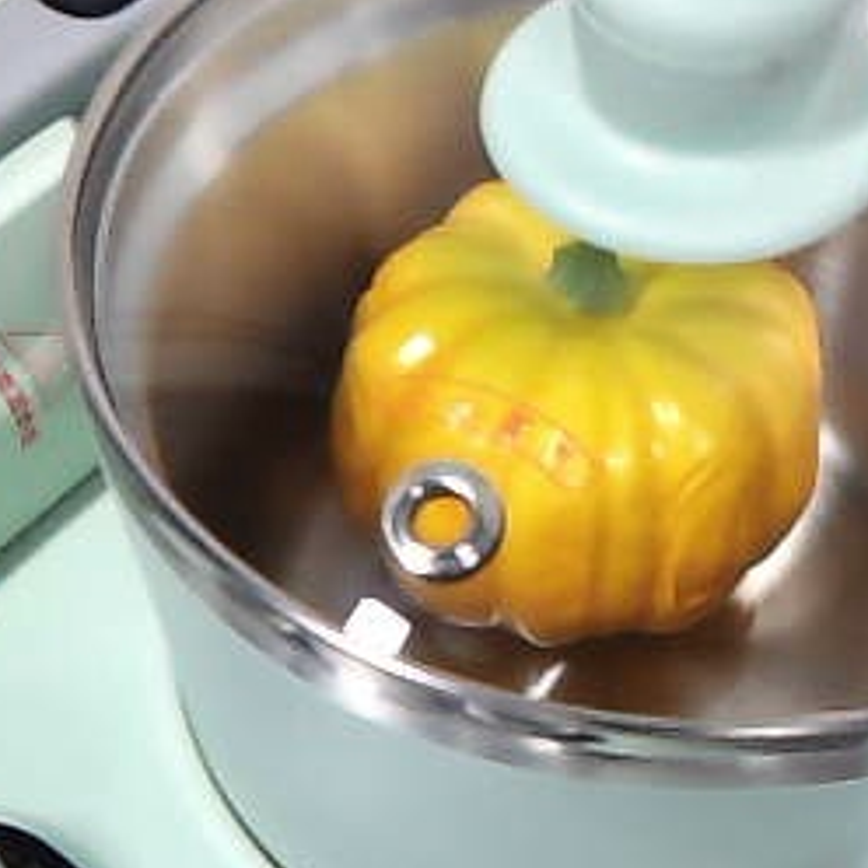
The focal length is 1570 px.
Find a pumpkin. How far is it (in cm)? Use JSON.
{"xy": [624, 484], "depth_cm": 23.8}
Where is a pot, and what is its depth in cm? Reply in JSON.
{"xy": [449, 831], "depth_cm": 19.4}
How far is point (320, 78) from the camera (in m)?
0.244
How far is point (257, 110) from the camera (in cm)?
23.8
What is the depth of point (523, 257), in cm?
25.3
